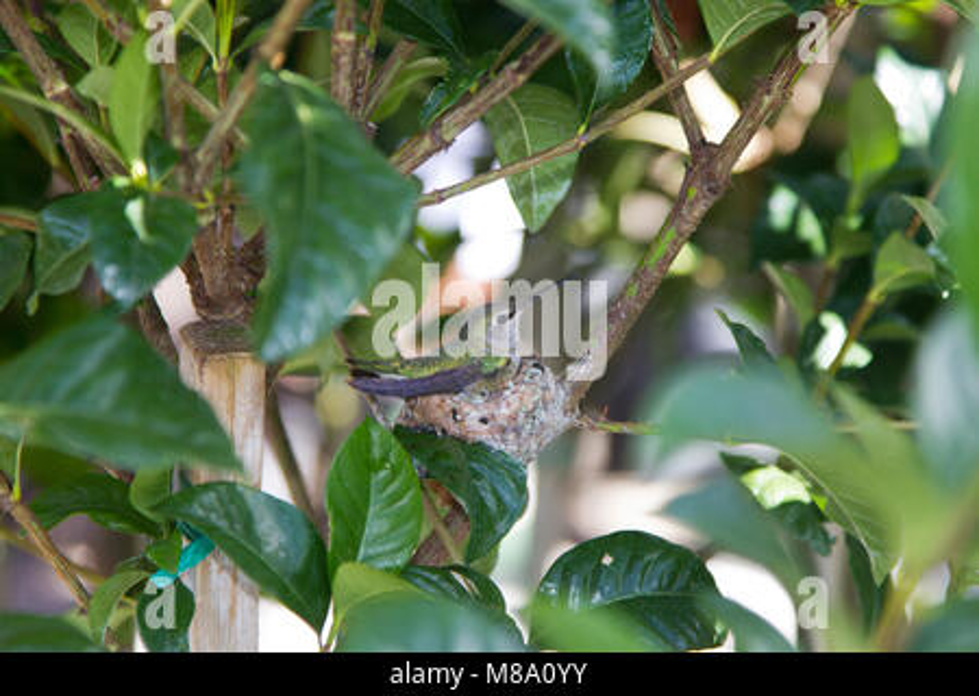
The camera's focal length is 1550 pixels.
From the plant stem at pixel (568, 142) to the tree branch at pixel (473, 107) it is 0.059m.
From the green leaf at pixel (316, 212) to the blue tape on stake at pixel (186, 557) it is 0.248m.
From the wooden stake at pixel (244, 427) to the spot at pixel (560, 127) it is 0.233m.
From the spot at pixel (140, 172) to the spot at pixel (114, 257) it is 0.056m.
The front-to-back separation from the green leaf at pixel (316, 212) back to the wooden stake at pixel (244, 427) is 0.189m.
